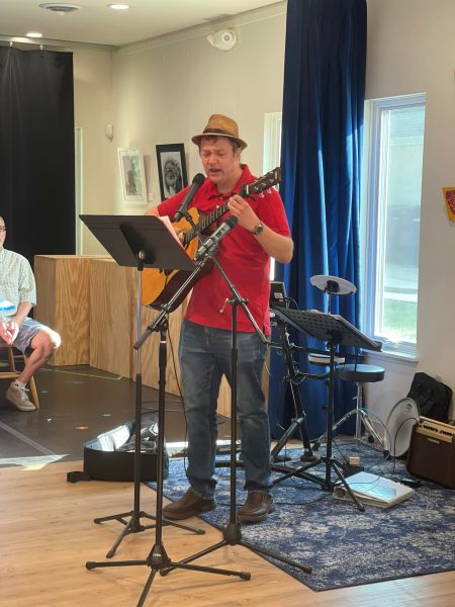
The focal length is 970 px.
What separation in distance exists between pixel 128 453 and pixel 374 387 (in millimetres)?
1810

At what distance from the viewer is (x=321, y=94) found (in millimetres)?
5625

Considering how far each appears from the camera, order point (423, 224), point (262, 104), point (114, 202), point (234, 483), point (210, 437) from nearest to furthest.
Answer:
point (234, 483) → point (210, 437) → point (423, 224) → point (262, 104) → point (114, 202)

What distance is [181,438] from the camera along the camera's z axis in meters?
5.69

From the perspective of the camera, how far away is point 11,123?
8.95 meters

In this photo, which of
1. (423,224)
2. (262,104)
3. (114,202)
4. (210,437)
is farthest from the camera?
(114,202)

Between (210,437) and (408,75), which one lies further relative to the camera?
(408,75)

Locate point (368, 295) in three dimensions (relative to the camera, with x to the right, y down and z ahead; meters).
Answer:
(0.87, -0.05, 5.98)

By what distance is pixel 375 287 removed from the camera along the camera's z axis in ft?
19.6

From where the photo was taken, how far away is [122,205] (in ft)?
31.1

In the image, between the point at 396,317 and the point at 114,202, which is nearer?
the point at 396,317

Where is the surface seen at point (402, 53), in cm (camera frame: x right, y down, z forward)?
(100, -143, 550)

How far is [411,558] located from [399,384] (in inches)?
77.4

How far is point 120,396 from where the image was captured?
684 centimetres

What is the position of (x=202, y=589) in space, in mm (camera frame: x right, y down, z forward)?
(-87, 1000, 3383)

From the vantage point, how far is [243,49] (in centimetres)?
747

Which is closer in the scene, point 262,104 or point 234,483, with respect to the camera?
point 234,483

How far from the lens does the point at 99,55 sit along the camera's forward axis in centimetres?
945

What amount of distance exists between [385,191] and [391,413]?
137 centimetres

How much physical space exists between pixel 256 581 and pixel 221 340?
978 millimetres

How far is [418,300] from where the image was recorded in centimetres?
548

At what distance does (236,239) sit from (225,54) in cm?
419

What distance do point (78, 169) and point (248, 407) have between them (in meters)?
6.08
